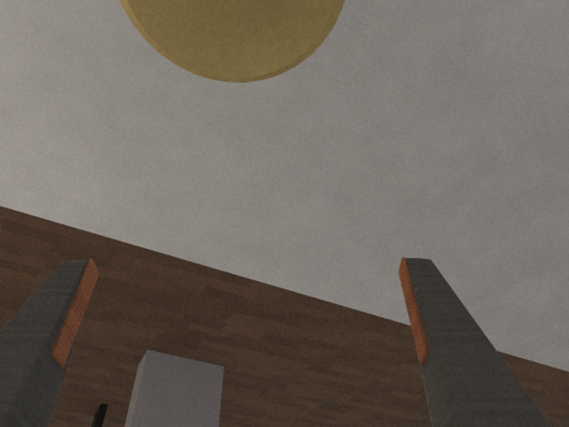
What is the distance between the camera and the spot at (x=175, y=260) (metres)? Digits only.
1.382

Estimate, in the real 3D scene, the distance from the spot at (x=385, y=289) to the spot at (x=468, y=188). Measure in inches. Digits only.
5.4

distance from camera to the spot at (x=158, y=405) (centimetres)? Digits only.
164.9

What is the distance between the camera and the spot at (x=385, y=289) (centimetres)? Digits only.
44.6

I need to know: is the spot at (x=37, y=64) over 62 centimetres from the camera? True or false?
False

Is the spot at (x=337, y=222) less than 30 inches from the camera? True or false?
True

